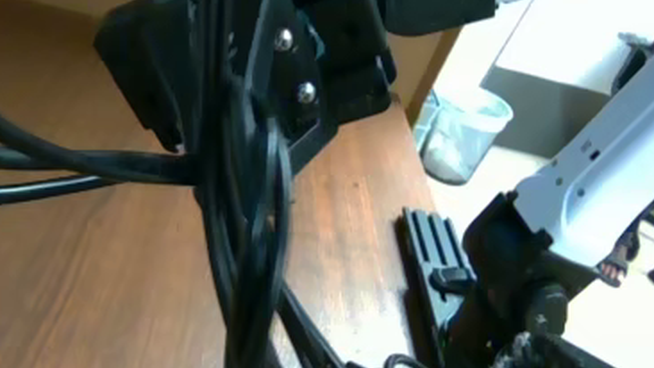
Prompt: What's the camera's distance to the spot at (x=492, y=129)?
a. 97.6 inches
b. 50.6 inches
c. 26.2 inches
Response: a.

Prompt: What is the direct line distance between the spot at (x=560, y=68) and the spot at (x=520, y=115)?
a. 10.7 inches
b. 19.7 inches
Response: a.

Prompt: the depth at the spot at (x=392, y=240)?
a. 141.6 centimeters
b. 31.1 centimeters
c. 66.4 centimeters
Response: c.

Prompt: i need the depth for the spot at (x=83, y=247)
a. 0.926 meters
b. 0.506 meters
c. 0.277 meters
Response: b.

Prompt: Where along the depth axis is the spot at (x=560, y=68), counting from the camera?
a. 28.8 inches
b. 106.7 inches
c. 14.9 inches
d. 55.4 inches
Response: b.

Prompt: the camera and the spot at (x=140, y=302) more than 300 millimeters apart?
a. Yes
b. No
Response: a.

